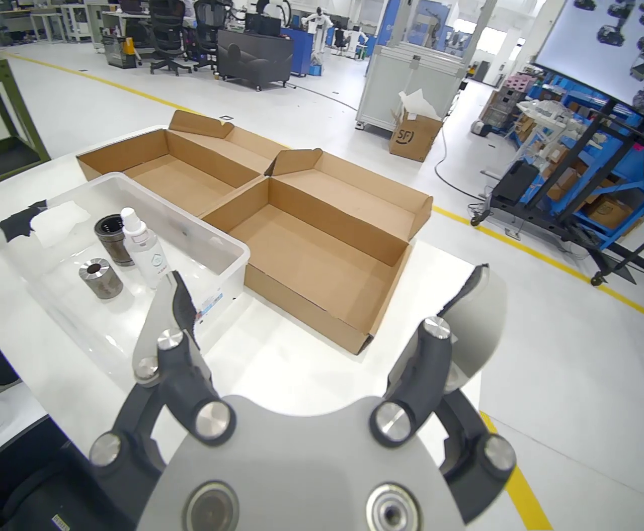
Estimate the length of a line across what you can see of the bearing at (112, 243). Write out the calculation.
True span ≈ 8.0 cm
Edges: (105, 216), (119, 266)
Apparent span = √((119 − 105)² + (266 − 216)²) = 52 px
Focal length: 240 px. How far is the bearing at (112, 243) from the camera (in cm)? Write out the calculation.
Depth = focal length × true span / apparent span = 240 × 8.0 / 52 = 36.9 cm
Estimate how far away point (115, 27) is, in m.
2.949
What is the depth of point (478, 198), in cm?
203.7
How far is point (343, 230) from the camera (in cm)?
49.6
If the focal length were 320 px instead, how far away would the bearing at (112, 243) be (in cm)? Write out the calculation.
Depth = focal length × true span / apparent span = 320 × 8.0 / 52 = 49.2 cm
